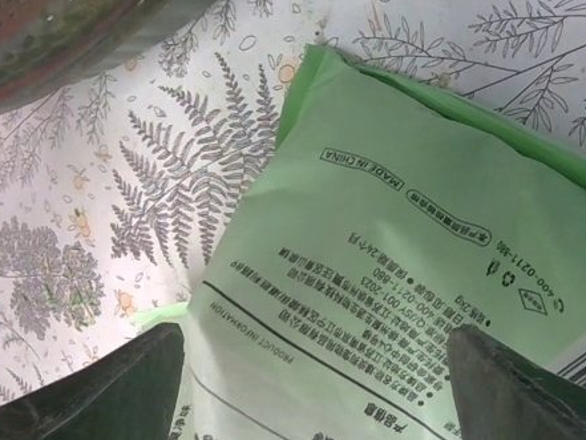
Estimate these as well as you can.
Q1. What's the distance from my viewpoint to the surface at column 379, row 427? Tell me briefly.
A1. The z-distance from the camera to the surface at column 379, row 427 is 179 millimetres.

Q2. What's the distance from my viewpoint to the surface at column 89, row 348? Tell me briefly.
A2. The z-distance from the camera to the surface at column 89, row 348 is 384 millimetres.

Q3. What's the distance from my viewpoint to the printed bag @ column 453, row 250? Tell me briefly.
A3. The z-distance from the camera to the printed bag @ column 453, row 250 is 170 millimetres.

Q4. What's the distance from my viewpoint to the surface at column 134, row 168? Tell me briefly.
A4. The z-distance from the camera to the surface at column 134, row 168 is 333 millimetres.

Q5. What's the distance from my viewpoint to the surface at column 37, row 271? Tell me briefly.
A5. The z-distance from the camera to the surface at column 37, row 271 is 409 millimetres.

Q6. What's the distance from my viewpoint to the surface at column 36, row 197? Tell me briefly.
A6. The z-distance from the camera to the surface at column 36, row 197 is 395 millimetres.

